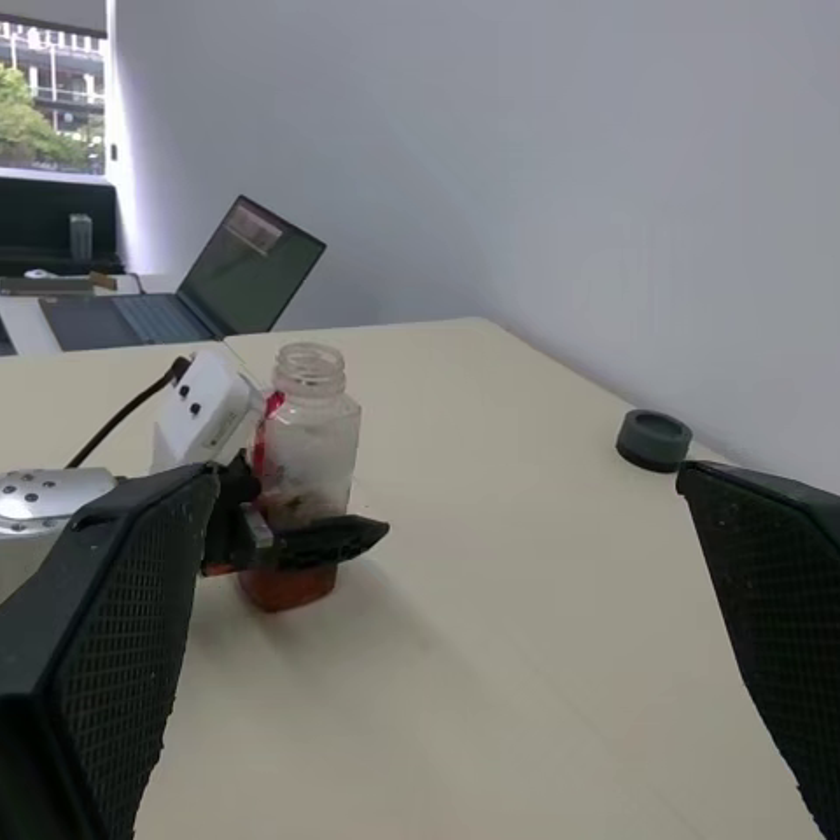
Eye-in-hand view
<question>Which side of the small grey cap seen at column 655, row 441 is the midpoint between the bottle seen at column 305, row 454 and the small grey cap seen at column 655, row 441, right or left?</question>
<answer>Left</answer>
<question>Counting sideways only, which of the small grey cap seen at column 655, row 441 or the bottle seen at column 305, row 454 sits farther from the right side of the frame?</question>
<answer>The bottle</answer>
